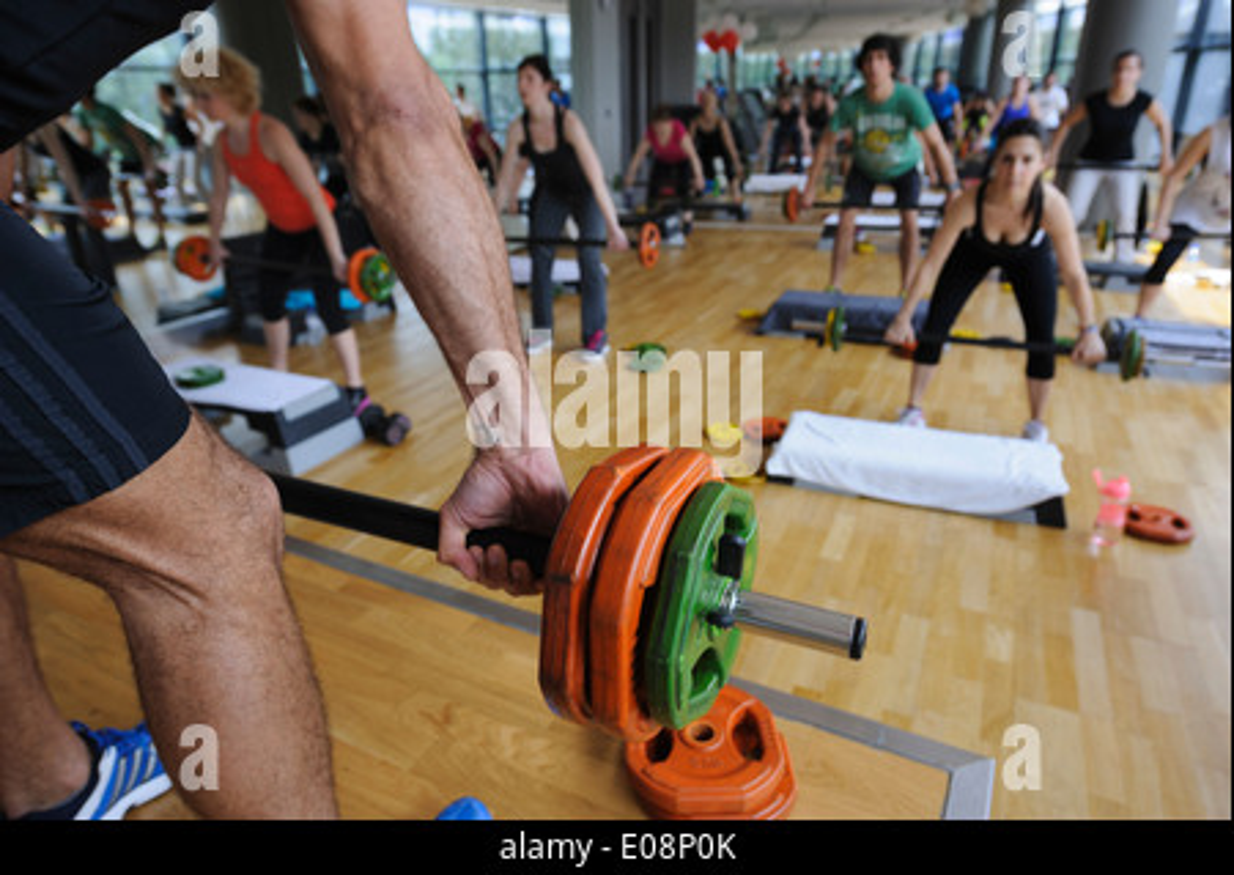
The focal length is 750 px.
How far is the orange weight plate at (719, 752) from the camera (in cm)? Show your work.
Edge pixels: (622, 755), (790, 755)
True size ≈ 25.2 cm
Apparent size = 790 - 622 = 168 px
Depth = focal length * true size / apparent size = 750 * 25.2 / 168 = 112.5 cm
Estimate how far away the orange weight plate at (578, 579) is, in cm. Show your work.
Edge pixels: (627, 448), (552, 711)
True size ≈ 20.2 cm
Apparent size = sqrt((627 - 552)^2 + (711 - 448)^2) = 273 px
Depth = focal length * true size / apparent size = 750 * 20.2 / 273 = 55.5 cm
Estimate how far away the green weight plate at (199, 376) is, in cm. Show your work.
Edge pixels: (174, 380), (225, 373)
True size ≈ 15.8 cm
Apparent size = sqrt((225 - 174)^2 + (380 - 373)^2) = 51 px
Depth = focal length * true size / apparent size = 750 * 15.8 / 51 = 232.4 cm
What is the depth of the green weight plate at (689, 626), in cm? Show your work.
Edge pixels: (722, 482), (671, 729)
True size ≈ 19.3 cm
Apparent size = sqrt((722 - 671)^2 + (729 - 482)^2) = 252 px
Depth = focal length * true size / apparent size = 750 * 19.3 / 252 = 57.4 cm
